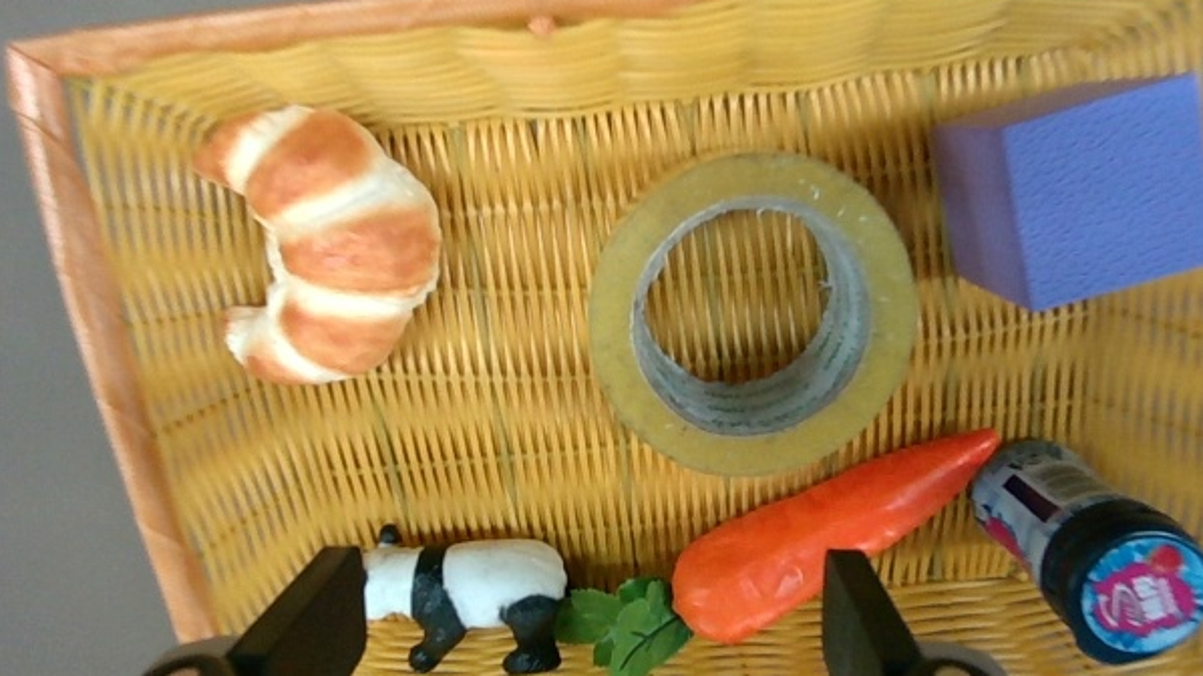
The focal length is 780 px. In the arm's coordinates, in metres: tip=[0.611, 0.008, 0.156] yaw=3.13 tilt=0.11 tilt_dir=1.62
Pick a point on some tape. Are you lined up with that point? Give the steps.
Tape: pixel (771, 423)
Where the gripper would land: (610, 421)
Offset right in the picture: about 0.056 m
Offset up in the picture: about -0.004 m
Picture right, in the arm's axes = (cos(yaw), sin(yaw)) = (cos(3.13), sin(3.13)) = (-1.000, 0.012)
Picture up, in the arm's axes = (-sin(yaw), cos(yaw)) = (-0.012, -1.000)
Move = offset right * picture right + offset up * picture up = 0.056 * (-1.000, 0.012) + (-0.004) * (-0.012, -1.000) = (-0.056, 0.005) m
New position = tip + move = (0.611, 0.008) + (-0.056, 0.005) = (0.555, 0.013) m
Length of the move = sqrt((-0.056)^2 + 0.005^2) = 0.056 m
Lined up (within 0.02 m)? 0.056 >= 0.02, so no
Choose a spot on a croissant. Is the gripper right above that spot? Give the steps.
Croissant: pixel (347, 216)
Where the gripper would land: (610, 421)
Offset right in the picture: about -0.084 m
Offset up in the picture: about 0.072 m
Picture right, in the arm's axes = (cos(yaw), sin(yaw)) = (cos(3.13), sin(3.13)) = (-1.000, 0.012)
Picture up, in the arm's axes = (-sin(yaw), cos(yaw)) = (-0.012, -1.000)
Move = offset right * picture right + offset up * picture up = -0.084 * (-1.000, 0.012) + 0.072 * (-0.012, -1.000) = (0.083, -0.073) m
New position = tip + move = (0.611, 0.008) + (0.083, -0.073) = (0.694, -0.065) m
Length of the move = sqrt(0.083^2 + (-0.073)^2) = 0.111 m
Lined up (within 0.02 m)? 0.111 >= 0.02, so no
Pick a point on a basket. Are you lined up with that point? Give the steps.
Basket: pixel (540, 99)
Where the gripper would land: (610, 421)
Offset right in the picture: about -0.024 m
Offset up in the picture: about 0.110 m
Picture right, in the arm's axes = (cos(yaw), sin(yaw)) = (cos(3.13), sin(3.13)) = (-1.000, 0.012)
Picture up, in the arm's axes = (-sin(yaw), cos(yaw)) = (-0.012, -1.000)
Move = offset right * picture right + offset up * picture up = -0.024 * (-1.000, 0.012) + 0.110 * (-0.012, -1.000) = (0.023, -0.110) m
New position = tip + move = (0.611, 0.008) + (0.023, -0.110) = (0.634, -0.102) m
Length of the move = sqrt(0.023^2 + (-0.110)^2) = 0.112 m
Lined up (within 0.02 m)? 0.112 >= 0.02, so no
